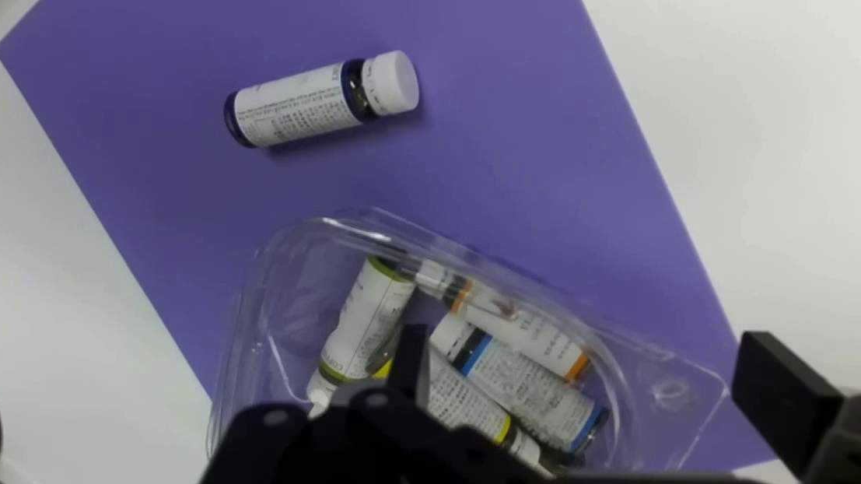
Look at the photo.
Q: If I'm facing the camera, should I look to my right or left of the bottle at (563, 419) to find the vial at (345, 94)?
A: right
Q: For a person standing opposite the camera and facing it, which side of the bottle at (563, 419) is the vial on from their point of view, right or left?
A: right
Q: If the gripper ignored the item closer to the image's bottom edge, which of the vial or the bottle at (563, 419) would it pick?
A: the vial
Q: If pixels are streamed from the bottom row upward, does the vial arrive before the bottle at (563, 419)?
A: no
